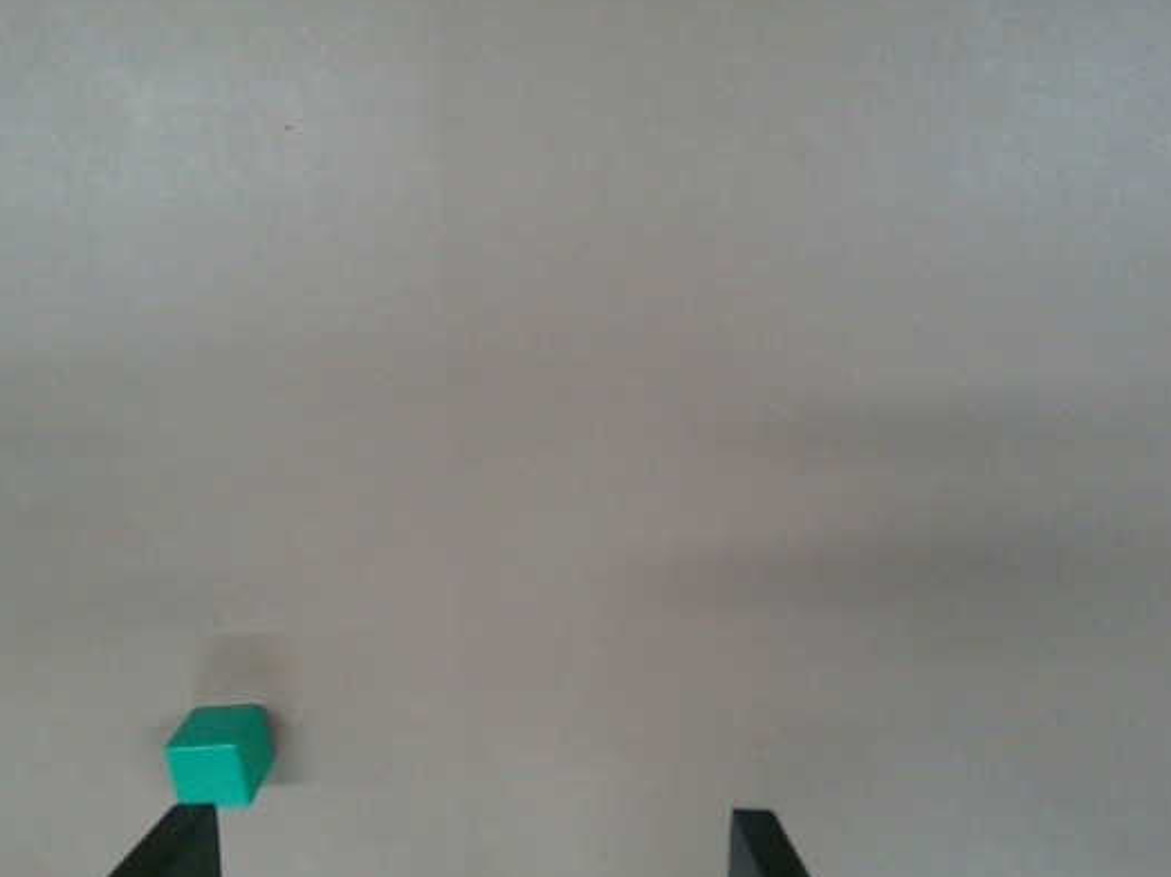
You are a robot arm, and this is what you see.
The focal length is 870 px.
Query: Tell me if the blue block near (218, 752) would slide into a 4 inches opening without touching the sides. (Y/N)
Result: Y.
